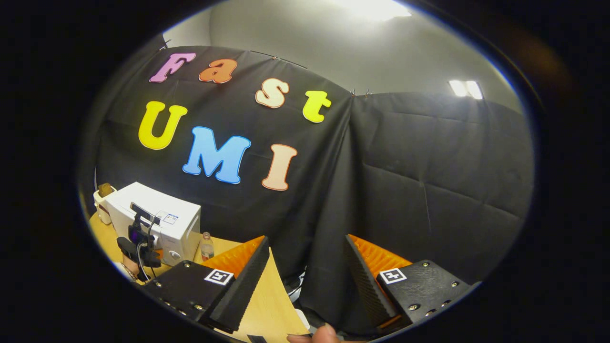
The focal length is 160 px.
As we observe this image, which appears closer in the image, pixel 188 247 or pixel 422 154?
pixel 188 247

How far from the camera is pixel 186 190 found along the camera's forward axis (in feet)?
2.137

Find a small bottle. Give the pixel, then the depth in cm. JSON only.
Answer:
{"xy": [206, 245], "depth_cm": 43.1}

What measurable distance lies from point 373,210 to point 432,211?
0.956 feet

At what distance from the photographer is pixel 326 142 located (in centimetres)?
99.5

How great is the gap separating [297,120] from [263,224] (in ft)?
2.494

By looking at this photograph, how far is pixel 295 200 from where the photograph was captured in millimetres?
958

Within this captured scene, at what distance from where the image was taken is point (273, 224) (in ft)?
2.988

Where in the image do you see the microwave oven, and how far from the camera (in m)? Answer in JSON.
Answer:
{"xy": [184, 224], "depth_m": 0.383}

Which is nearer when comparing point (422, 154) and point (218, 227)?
point (422, 154)

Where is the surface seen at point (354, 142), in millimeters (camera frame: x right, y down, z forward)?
(307, -236, 912)

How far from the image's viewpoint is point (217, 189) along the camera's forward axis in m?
0.736

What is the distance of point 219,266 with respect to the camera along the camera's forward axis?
78 millimetres

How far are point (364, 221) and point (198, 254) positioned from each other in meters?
0.833

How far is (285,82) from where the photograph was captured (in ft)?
2.657

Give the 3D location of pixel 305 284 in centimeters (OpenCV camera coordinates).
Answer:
(-0.3, 75.0, 69.7)

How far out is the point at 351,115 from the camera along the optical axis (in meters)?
1.001

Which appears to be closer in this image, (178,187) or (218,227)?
(178,187)

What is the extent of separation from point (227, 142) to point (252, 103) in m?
0.294
